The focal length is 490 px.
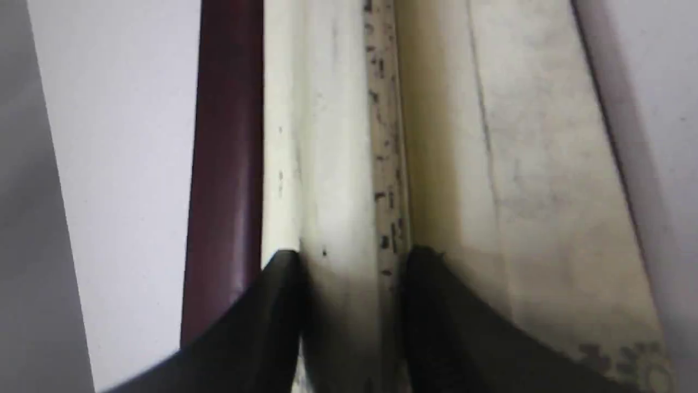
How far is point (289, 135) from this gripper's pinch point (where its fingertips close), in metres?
0.04

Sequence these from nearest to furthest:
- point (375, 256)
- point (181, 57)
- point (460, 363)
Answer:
point (460, 363) → point (375, 256) → point (181, 57)

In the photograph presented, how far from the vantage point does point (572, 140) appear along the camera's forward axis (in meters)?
0.11

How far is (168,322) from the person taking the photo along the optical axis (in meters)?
0.26

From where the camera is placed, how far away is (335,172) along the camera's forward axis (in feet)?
0.39

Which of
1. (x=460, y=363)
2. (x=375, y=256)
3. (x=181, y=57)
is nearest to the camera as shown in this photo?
(x=460, y=363)

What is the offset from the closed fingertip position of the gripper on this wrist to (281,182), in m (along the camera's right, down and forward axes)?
(-0.019, -0.025, 0.012)

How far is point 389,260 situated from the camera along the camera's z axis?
0.373 feet

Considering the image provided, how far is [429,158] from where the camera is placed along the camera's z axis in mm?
128

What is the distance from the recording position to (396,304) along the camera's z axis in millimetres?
112

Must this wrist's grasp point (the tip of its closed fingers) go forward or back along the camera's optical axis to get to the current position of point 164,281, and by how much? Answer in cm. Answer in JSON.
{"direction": "forward", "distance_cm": 13.5}

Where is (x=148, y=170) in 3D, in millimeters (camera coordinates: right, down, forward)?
(-100, 1, 252)

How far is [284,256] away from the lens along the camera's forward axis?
11.1 centimetres

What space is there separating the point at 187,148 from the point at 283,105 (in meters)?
0.10

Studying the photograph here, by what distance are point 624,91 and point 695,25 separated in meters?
0.02

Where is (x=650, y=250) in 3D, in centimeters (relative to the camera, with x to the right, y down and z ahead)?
(7.1, 1.9, 11.5)

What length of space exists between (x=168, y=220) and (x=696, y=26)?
0.737 feet

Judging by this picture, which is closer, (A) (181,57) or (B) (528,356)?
(B) (528,356)

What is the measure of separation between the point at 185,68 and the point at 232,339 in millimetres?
169

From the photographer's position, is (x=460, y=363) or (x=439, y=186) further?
(x=439, y=186)

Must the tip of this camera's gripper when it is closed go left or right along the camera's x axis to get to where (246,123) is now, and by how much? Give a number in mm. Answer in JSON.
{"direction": "left", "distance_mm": 30}

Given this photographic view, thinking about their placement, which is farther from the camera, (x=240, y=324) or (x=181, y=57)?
(x=181, y=57)

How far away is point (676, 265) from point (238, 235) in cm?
10.7

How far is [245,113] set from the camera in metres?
0.14

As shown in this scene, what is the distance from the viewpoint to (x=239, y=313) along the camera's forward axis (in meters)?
0.09

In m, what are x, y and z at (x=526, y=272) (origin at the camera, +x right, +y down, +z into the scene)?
(0.041, 0.023, 0.110)

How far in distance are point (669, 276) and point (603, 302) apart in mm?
22
